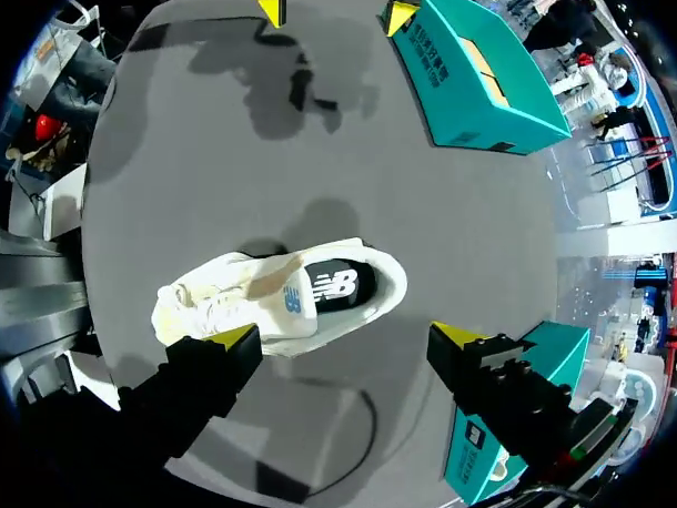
If I drew a straight line from the shoe at (284, 297) to point (505, 268), how long would it be in mm? Just the number.
=> 392
Would you say the shoe at (284, 297) or point (405, 329) is farther from the camera?
=> point (405, 329)
Find the distance between point (285, 300) and the camera. (Unit: mm) Just the number.
=> 194
Range to point (246, 69) in mm? Just the number.
=> 273
